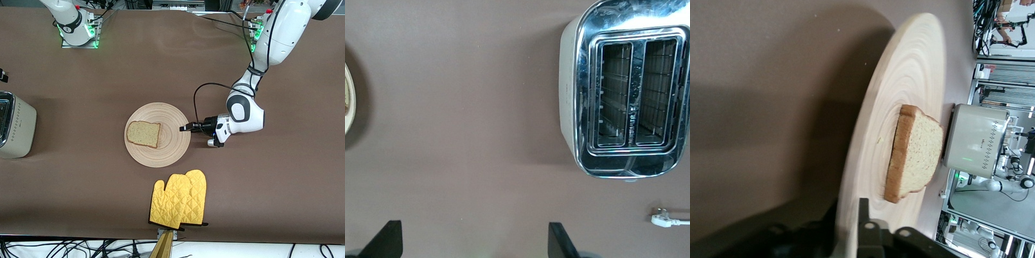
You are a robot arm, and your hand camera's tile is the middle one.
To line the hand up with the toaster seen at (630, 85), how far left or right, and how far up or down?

Move 193 mm to the right and 109 mm up.

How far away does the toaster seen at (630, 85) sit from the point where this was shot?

327 mm.

